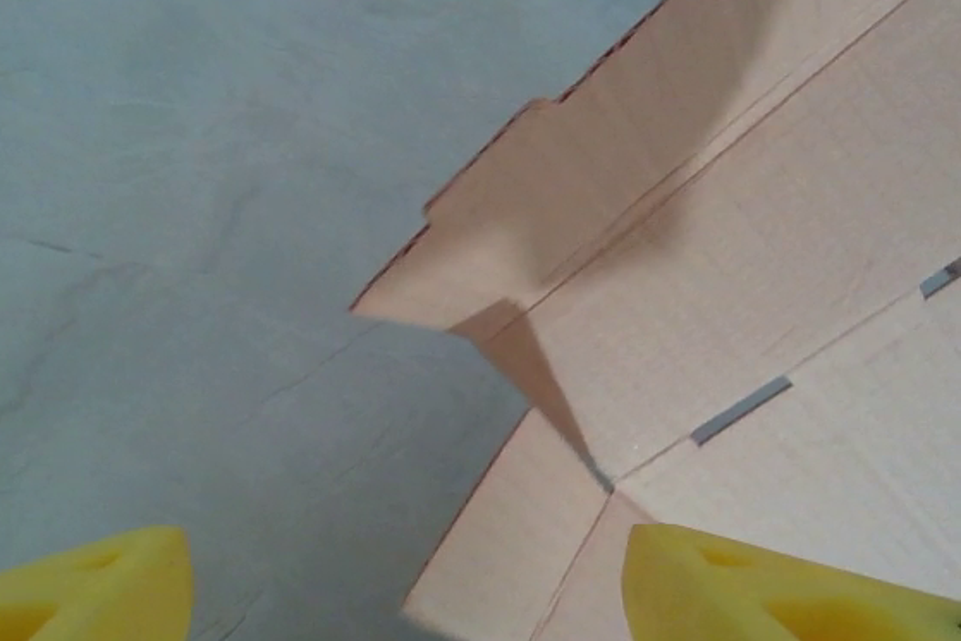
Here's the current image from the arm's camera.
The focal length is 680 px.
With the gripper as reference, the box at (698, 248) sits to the right.
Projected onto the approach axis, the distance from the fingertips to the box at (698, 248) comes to 3 cm.
